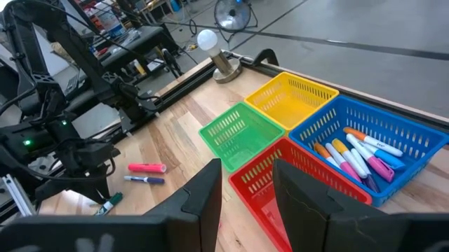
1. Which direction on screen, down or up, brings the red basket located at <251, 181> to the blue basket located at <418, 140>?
up
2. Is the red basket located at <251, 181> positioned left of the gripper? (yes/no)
no
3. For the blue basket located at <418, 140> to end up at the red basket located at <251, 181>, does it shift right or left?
left
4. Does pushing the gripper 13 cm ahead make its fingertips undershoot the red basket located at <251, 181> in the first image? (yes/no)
yes
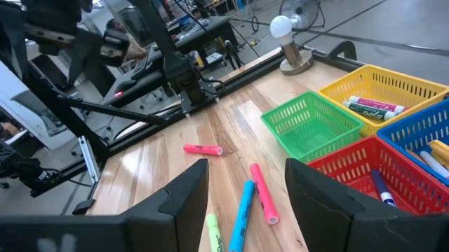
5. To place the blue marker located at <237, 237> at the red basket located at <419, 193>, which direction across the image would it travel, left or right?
right
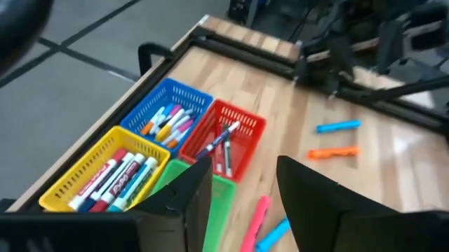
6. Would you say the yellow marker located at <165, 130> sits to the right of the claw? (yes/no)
no
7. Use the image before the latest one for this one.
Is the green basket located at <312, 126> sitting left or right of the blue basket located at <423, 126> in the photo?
left
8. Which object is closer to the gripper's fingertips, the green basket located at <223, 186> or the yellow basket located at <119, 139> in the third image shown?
the green basket
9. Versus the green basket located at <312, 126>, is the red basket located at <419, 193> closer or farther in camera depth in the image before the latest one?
closer
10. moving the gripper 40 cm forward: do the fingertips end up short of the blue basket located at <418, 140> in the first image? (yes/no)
no
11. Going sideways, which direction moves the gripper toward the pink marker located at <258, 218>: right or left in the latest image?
right
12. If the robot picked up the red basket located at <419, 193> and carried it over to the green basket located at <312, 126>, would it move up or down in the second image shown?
up
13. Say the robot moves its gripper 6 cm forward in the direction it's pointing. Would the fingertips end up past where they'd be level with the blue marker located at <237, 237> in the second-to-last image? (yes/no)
no
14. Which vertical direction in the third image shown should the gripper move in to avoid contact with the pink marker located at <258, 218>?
up
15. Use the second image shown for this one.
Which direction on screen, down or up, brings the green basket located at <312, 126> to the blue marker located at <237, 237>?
down
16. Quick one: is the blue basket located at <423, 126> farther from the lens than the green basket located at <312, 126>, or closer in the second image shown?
closer
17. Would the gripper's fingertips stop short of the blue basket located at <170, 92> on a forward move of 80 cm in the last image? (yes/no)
no
